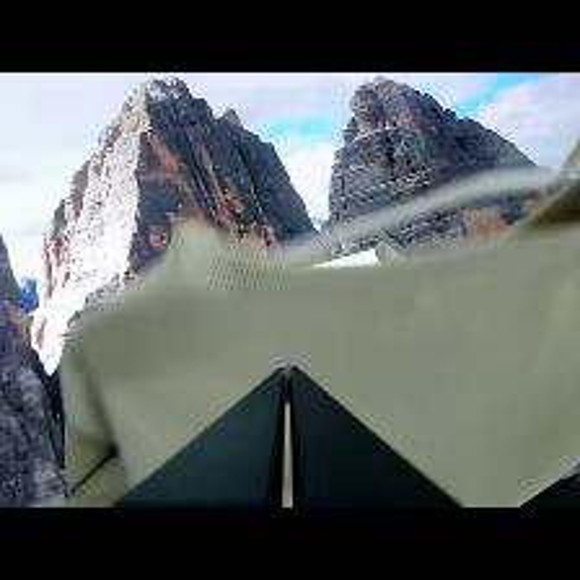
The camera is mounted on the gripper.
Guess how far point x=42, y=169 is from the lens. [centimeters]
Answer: 68.0 cm
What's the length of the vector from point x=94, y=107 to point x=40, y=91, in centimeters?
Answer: 6.6 cm
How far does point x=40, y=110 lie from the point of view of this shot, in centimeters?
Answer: 71.1 cm
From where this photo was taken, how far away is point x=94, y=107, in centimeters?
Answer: 72.1 cm
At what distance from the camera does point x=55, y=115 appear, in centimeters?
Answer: 71.1 cm
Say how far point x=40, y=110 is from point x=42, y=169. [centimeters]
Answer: 8.3 cm
